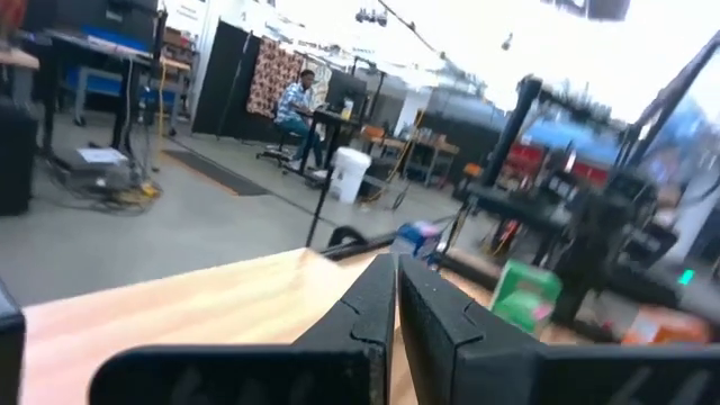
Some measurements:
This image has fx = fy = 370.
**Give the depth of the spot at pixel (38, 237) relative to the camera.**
6.2 feet

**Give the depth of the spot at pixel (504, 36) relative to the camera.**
14.9 feet

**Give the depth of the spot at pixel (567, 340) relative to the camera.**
2.1 feet

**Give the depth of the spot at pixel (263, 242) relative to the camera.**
9.0 feet

